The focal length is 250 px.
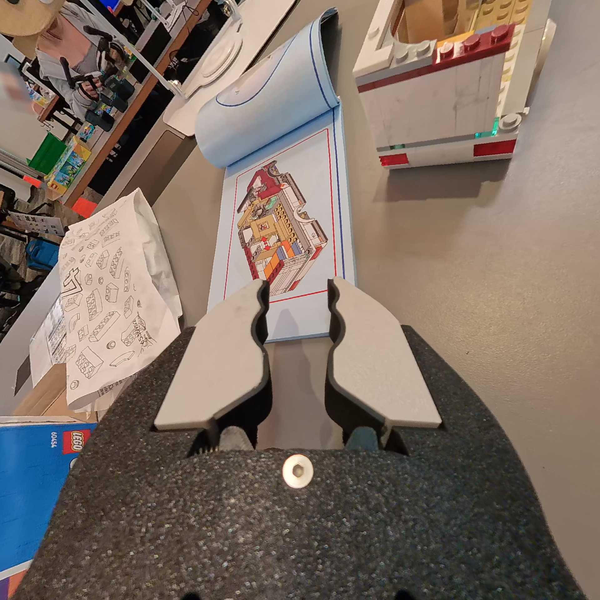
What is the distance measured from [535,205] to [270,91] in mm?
191

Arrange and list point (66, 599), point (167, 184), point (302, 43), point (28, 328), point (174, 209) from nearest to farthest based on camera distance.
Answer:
point (66, 599), point (302, 43), point (174, 209), point (167, 184), point (28, 328)

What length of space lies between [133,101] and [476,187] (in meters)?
1.605

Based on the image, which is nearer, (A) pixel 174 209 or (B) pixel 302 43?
(B) pixel 302 43

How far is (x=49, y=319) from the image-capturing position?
0.390m

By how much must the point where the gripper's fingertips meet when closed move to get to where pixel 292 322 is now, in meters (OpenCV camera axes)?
(-0.004, 0.024, 0.021)

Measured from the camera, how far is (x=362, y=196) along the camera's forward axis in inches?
6.78

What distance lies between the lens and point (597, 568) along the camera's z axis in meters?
0.081

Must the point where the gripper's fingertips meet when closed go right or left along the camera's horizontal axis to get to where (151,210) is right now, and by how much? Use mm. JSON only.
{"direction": "left", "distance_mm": 187}

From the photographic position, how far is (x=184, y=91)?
15.24 inches

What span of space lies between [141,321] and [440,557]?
9.06 inches

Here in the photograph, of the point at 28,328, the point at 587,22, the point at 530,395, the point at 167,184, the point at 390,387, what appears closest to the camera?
the point at 390,387

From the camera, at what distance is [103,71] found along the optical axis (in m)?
1.167

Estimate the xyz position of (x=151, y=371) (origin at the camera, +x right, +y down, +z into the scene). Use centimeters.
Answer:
(-4.5, 2.1, 7.5)

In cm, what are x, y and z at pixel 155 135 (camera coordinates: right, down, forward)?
(-23.9, -27.2, 41.6)

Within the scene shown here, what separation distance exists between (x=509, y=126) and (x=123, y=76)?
1.778m

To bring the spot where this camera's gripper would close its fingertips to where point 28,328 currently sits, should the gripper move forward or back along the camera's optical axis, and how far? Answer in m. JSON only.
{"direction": "forward", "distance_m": 0.285}

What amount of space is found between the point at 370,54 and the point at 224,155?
0.165 meters

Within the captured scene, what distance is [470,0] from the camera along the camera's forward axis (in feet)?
0.404

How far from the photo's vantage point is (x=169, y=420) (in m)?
0.062

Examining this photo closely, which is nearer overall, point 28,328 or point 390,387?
point 390,387

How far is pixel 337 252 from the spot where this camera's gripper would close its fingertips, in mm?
37

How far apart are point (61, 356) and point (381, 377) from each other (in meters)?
0.419

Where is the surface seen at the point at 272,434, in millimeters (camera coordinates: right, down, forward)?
(-17, 81, 151)

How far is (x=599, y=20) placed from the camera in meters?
0.131

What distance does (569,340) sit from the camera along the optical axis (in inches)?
3.95
